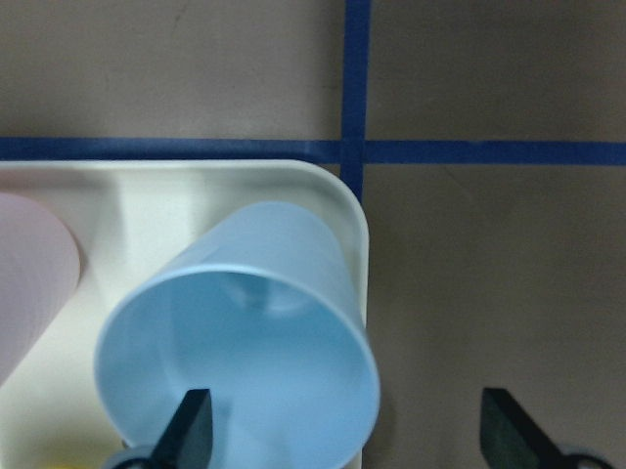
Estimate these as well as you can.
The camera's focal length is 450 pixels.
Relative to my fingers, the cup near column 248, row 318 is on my left.
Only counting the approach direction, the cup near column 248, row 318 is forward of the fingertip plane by four centimetres.
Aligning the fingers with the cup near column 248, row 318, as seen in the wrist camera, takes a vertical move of two centimetres up.
